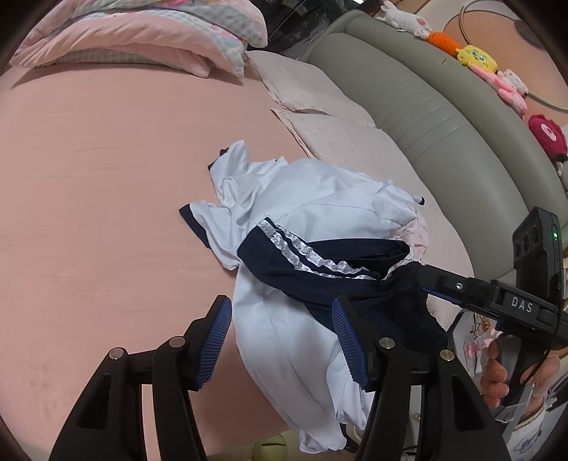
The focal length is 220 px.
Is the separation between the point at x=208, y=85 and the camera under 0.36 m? no
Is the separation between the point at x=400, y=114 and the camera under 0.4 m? no
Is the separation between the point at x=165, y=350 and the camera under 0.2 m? yes
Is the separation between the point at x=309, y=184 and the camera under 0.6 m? yes
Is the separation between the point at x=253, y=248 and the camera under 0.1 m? no
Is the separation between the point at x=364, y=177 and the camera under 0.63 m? yes
